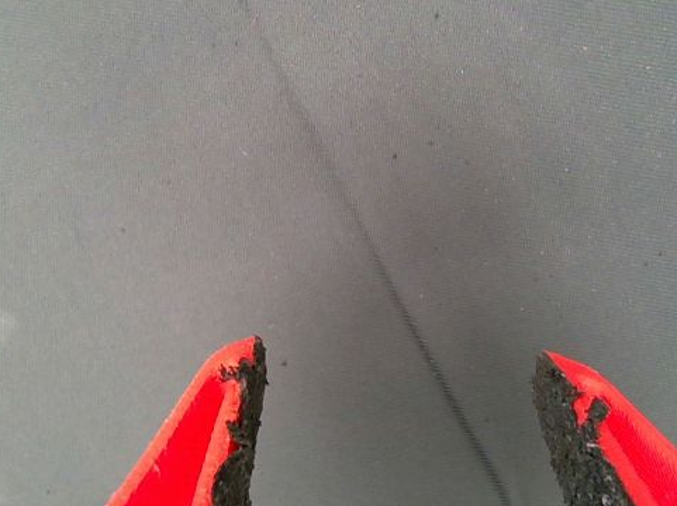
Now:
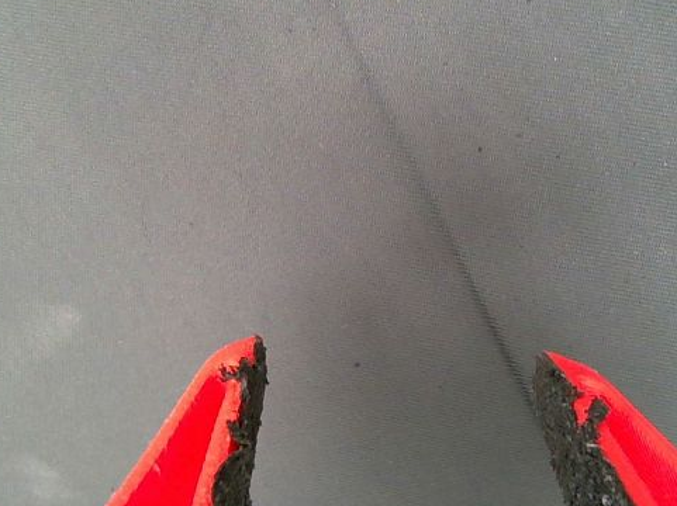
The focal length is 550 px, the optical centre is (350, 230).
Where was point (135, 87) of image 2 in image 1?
[66, 98]
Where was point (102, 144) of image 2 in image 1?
[34, 153]
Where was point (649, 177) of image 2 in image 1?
[552, 182]
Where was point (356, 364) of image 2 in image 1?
[283, 363]
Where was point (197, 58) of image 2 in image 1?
[126, 70]
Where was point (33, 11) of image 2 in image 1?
out of view
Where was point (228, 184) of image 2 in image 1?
[157, 191]
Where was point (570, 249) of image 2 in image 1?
[482, 250]
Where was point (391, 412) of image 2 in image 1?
[318, 409]
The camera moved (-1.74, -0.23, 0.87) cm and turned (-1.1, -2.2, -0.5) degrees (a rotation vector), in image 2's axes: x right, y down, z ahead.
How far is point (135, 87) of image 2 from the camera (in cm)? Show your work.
In image 1: (66, 98)
Lens distortion: small
Corrected for the turn = (66, 98) rotated by (1.1, 2.2, 0.5) degrees = (92, 87)
Disparity in x = 92 - 135 = -43 px
Pixels from centre = 92 - 350 = -258 px
Depth = (focal length × move right - pixels from centre × move ahead) / disparity = (550 × (-1.74) - (-258) × 0.87) / (-43) = (-957 - (-224.46)) / (-43) = -732.54 / (-43) = 17.0 cm
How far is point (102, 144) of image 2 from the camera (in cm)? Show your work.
In image 1: (34, 153)
Lens distortion: small
Corrected for the turn = (34, 153) rotated by (1.1, 2.2, 0.5) degrees = (61, 141)
Disparity in x = 61 - 102 = -41 px
Pixels from centre = 61 - 350 = -289 px
Depth = (focal length × move right - pixels from centre × move ahead) / disparity = (550 × (-1.74) - (-289) × 0.87) / (-41) = (-957 - (-251.43)) / (-41) = -705.57 / (-41) = 17.2 cm
